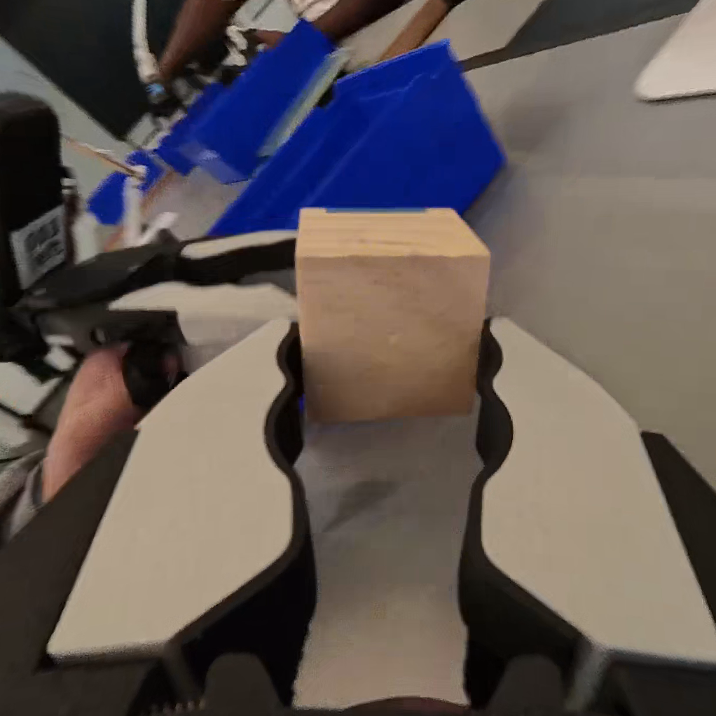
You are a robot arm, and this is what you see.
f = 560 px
Q: distance between the point at (589, 273) and the cube seen at (392, 321), in inches? 9
Q: distance between the point at (593, 4) and the point at (335, 490), in inches? 20
Q: distance between the point at (183, 401) and the point at (712, 625), in inches? 3
Q: distance between the point at (509, 602) and the point at (558, 19), in inches? 25
Estimate how far from the lens the point at (593, 4) is. Give it in inches. 20
What depth would a depth sensor at the camera report for the cube seen at (392, 321), in inches? 5
Need depth of the point at (335, 490) from the camera. Give it in inches. 14
How far into the scene is the point at (509, 602), counting from the camera, in inches? 3
